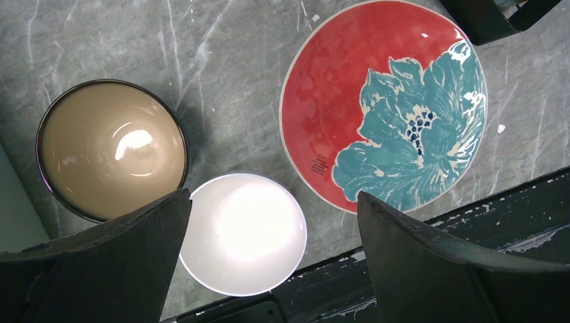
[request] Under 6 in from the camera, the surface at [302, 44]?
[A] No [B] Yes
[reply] A
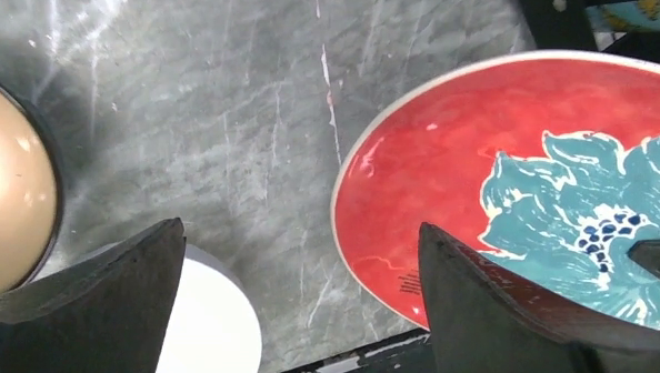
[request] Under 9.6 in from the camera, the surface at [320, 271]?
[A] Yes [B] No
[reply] B
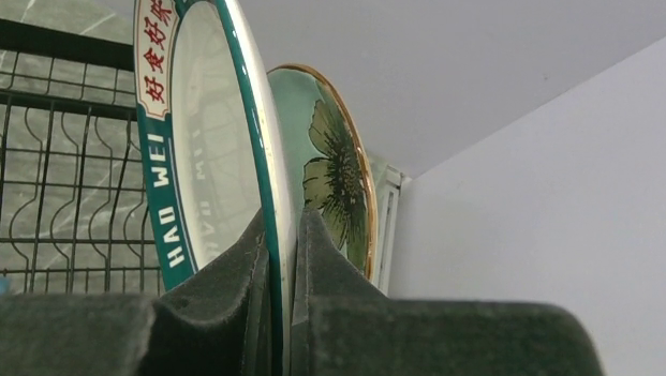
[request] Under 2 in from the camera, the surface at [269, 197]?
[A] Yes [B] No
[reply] B
